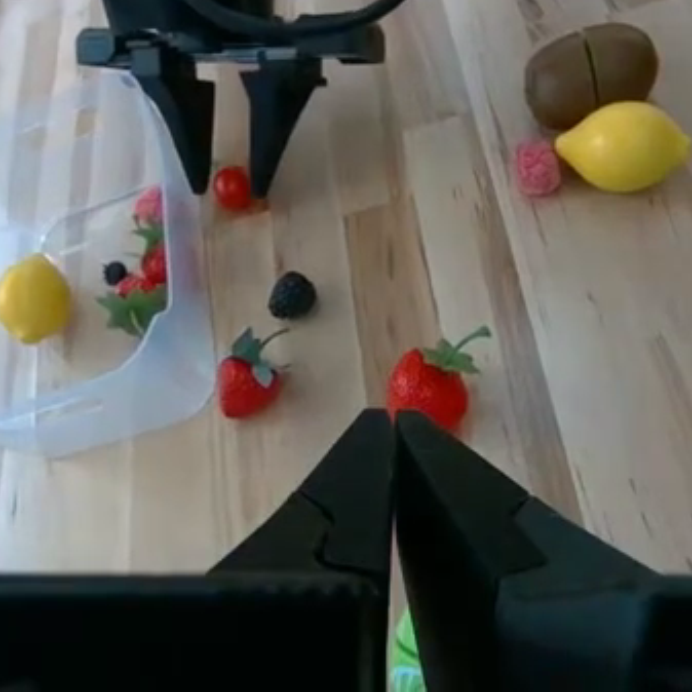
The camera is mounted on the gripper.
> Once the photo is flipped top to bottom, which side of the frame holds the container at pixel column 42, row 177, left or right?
Left
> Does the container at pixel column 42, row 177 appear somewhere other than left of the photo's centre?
No
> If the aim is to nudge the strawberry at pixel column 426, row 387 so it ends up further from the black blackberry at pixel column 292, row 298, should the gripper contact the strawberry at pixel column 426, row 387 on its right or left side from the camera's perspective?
Left
